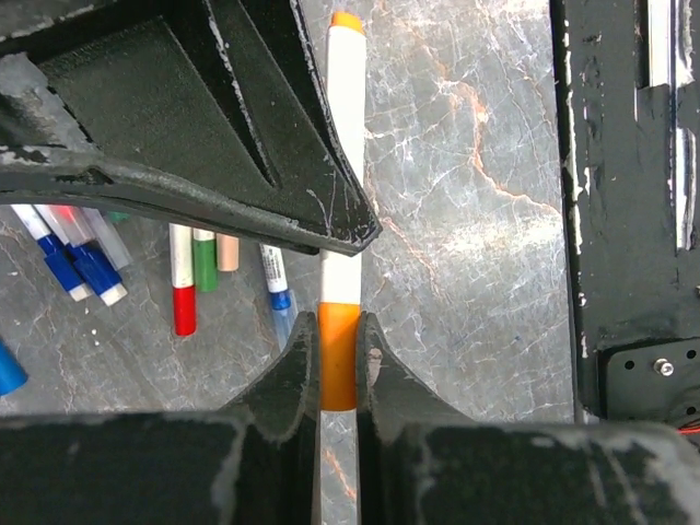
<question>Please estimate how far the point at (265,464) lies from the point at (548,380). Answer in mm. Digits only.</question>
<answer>305</answer>
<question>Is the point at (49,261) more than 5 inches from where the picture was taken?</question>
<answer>yes</answer>
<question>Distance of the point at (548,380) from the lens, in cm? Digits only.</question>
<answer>30.6</answer>
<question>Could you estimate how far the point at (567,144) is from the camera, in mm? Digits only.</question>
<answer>274</answer>
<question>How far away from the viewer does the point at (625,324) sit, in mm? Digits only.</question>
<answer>297</answer>
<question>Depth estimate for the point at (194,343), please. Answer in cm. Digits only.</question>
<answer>28.8</answer>
